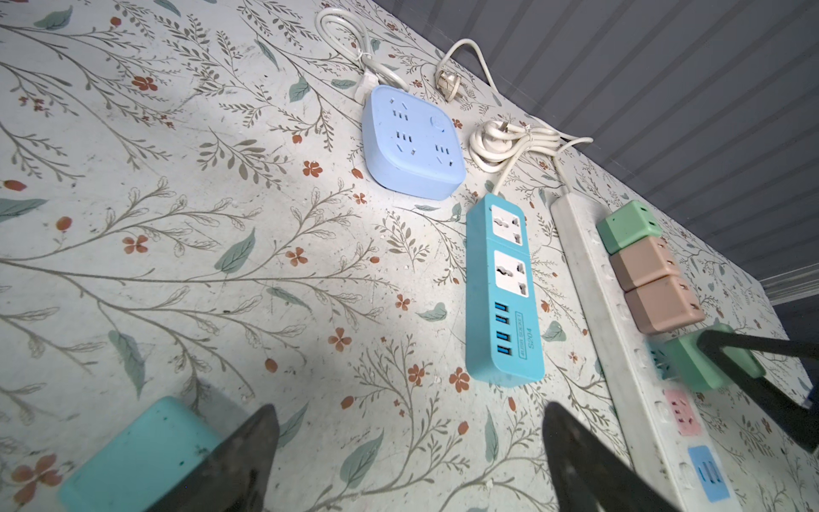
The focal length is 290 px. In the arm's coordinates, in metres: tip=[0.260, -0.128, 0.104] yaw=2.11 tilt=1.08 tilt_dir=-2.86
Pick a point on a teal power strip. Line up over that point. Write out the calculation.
Teal power strip: at (504, 350)
Spot straight below the gripper: (338, 434)
Error right in the picture ≈ 0.107 m
Error up in the picture ≈ 0.049 m
Picture right, in the arm's axes = (cos(yaw), sin(yaw)) = (cos(2.11), sin(2.11)) = (-0.513, 0.858)
Picture up, in the arm's axes = (-sin(yaw), cos(yaw)) = (-0.858, -0.513)
Move = error right × picture right + error up × picture up = 0.107 × (-0.513, 0.858) + 0.049 × (-0.858, -0.513) = (-0.097, 0.067) m
Target = tip + move = (0.260, -0.128) + (-0.097, 0.067) = (0.163, -0.061) m
Length of the move = √((-0.097)² + 0.067²) = 0.118 m
Lined up before the move (within 0.02 m)? 0.118 ≥ 0.02, so no
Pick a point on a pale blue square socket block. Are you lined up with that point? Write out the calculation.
Pale blue square socket block: at (413, 155)
Spot straight below the gripper: (338, 434)
Error right in the picture ≈ 0.033 m
Error up in the picture ≈ 0.197 m
Picture right, in the arm's axes = (cos(yaw), sin(yaw)) = (cos(2.11), sin(2.11)) = (-0.513, 0.858)
Picture up, in the arm's axes = (-sin(yaw), cos(yaw)) = (-0.858, -0.513)
Move = error right × picture right + error up × picture up = 0.033 × (-0.513, 0.858) + 0.197 × (-0.858, -0.513) = (-0.186, -0.073) m
Target = tip + move = (0.260, -0.128) + (-0.186, -0.073) = (0.074, -0.201) m
Length of the move = √((-0.186)² + (-0.073)²) = 0.200 m
Lined up (within 0.02 m)? 0.200 ≥ 0.02, so no
